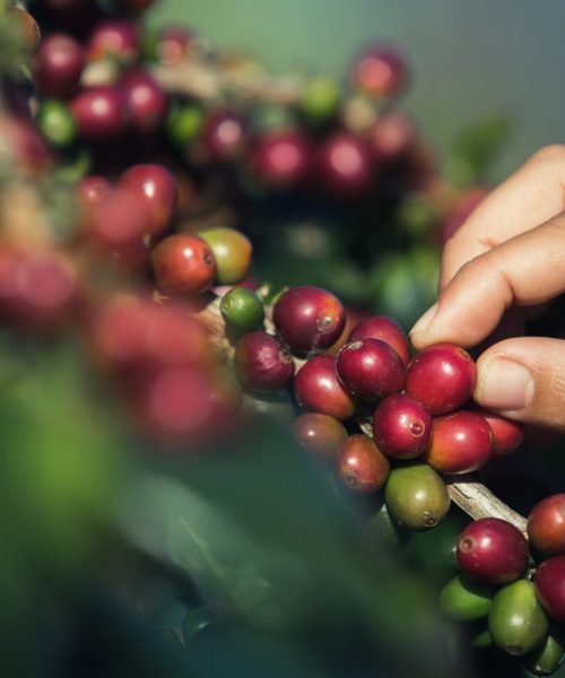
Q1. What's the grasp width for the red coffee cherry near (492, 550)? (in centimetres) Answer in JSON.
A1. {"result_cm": 1.3}

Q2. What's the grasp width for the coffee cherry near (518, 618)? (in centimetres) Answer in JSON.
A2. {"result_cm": 1.2}

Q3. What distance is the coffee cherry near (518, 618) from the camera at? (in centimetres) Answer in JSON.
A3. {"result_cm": 26.2}

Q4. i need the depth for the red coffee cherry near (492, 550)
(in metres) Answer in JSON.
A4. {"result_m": 0.261}

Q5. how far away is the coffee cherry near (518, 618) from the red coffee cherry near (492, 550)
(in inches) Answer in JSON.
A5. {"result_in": 0.6}

